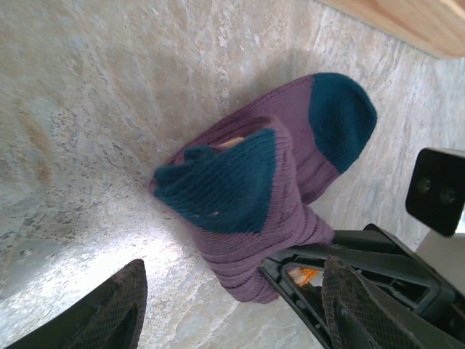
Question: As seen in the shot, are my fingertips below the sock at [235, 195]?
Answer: Yes.

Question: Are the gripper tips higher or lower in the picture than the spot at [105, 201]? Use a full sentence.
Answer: In the picture, the gripper tips appear lower than the spot at [105, 201].

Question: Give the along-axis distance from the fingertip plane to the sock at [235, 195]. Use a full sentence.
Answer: The axial distance from the jaws to the sock at [235, 195] is 2.7 cm.

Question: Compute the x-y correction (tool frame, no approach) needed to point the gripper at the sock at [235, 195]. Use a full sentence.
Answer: To face the sock at [235, 195] head-on, the hand should translate 0.0 cm left and 1.4 cm up.

